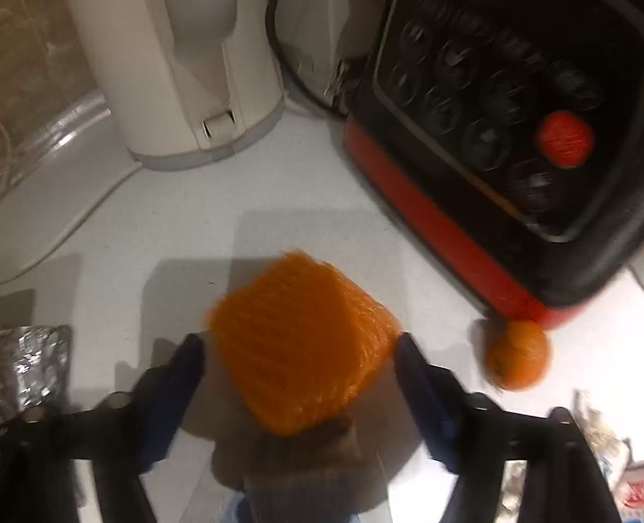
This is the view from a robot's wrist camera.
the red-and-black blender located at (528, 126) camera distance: 8.8cm.
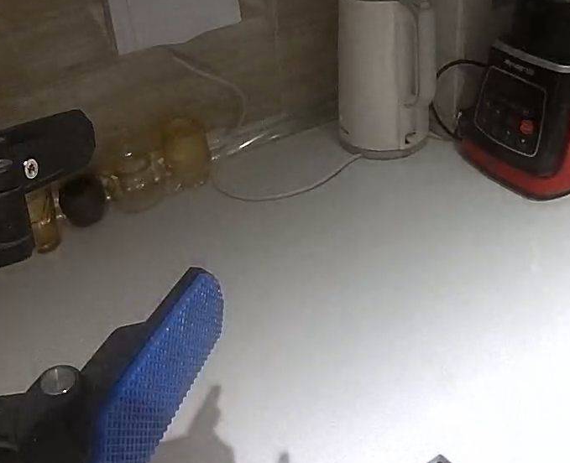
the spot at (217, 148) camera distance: 83.7cm.
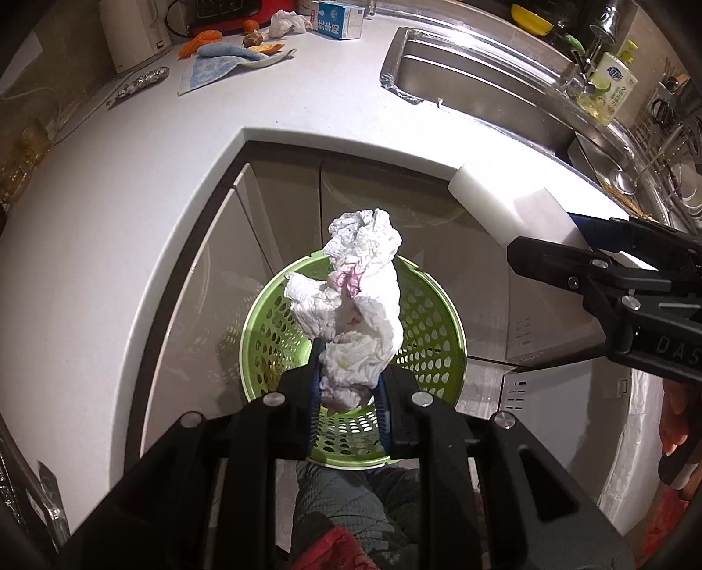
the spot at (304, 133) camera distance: 20.4cm.
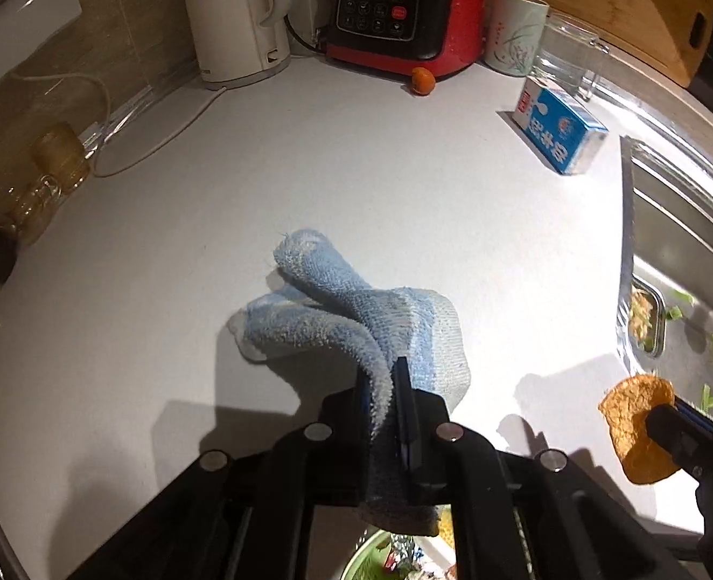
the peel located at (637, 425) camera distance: 9.9cm.
